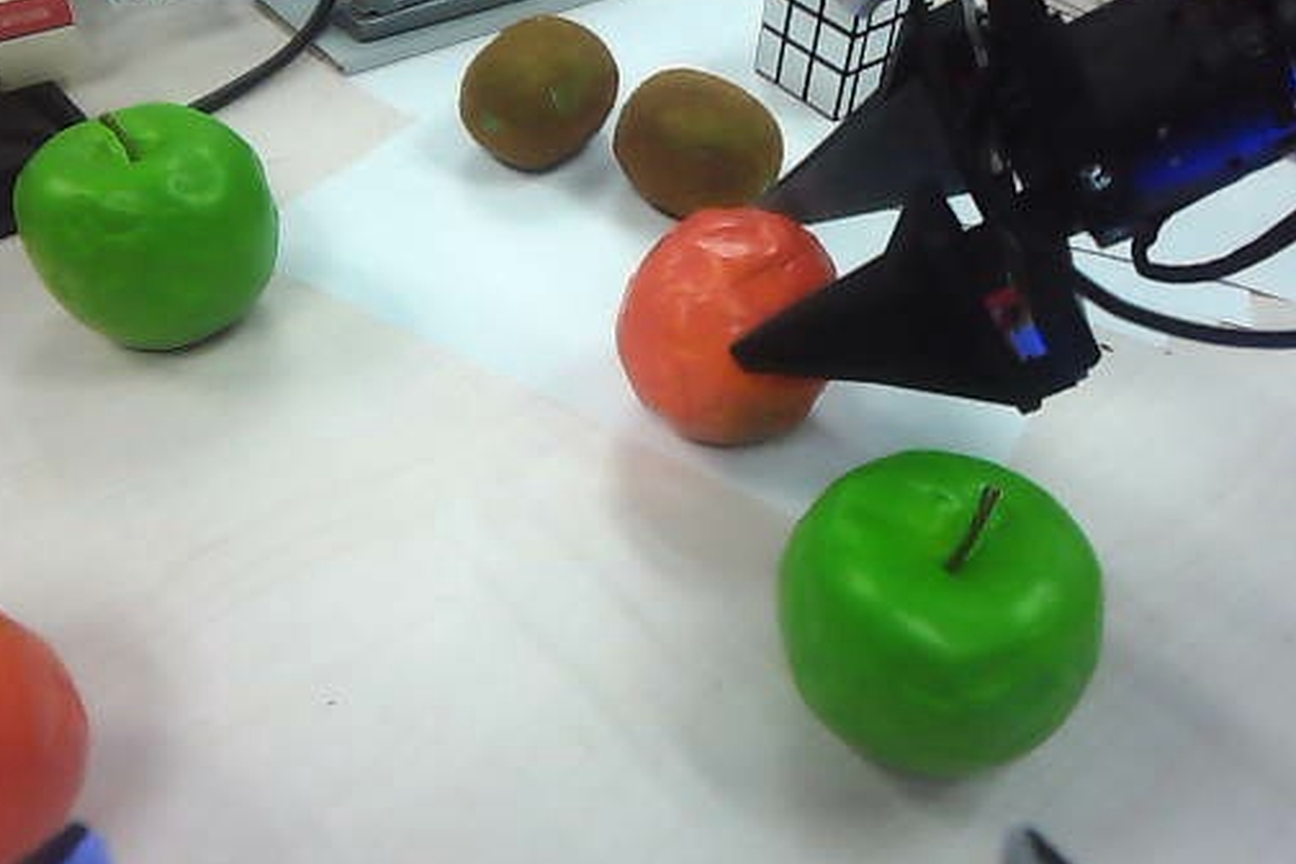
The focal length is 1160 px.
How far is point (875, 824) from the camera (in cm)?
30.4
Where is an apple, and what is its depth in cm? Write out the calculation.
Location: (939, 587)
Opposite edges: (941, 453), (941, 775)
Span in pixels = 775 - 453 = 322 px
Physical span: about 7.9 cm
Depth = focal length * physical span / span in pixels = 1160 * 7.9 / 322 = 28.5 cm
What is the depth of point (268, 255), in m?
0.41
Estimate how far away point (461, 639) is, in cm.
33.4
